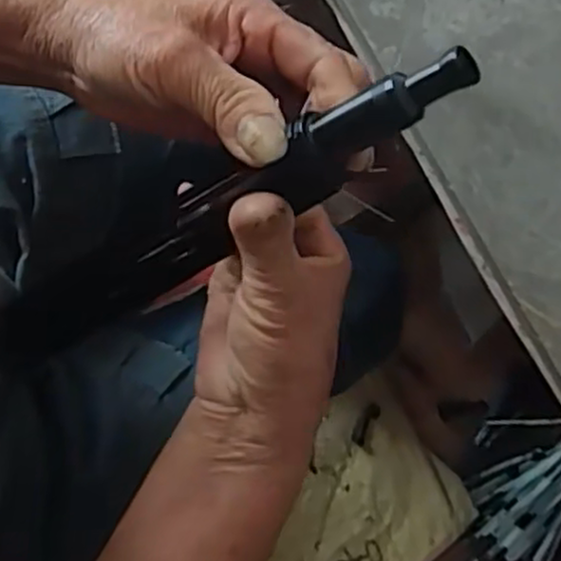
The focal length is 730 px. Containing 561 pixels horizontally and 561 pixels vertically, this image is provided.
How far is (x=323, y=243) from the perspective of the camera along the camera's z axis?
12.84 inches

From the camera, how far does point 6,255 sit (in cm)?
47.4

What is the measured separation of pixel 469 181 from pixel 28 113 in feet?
0.969

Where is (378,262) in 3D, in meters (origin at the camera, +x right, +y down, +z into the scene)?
(0.074, -0.018, 0.587)

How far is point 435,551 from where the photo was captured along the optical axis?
114.6cm

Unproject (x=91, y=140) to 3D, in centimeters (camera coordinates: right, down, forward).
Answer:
(-13.1, -9.7, 49.0)

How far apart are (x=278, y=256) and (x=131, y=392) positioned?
0.257m

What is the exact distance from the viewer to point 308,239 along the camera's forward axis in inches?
12.88

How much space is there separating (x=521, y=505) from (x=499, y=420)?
11.1 centimetres

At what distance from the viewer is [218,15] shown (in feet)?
0.909

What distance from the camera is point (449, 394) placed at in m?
1.174

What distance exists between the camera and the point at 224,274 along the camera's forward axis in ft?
1.193

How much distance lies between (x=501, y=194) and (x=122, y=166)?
0.255 m

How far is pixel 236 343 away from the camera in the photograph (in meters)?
0.305

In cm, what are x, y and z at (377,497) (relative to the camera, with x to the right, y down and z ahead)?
(13.1, 29.9, 114.0)

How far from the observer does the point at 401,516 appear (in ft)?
3.732
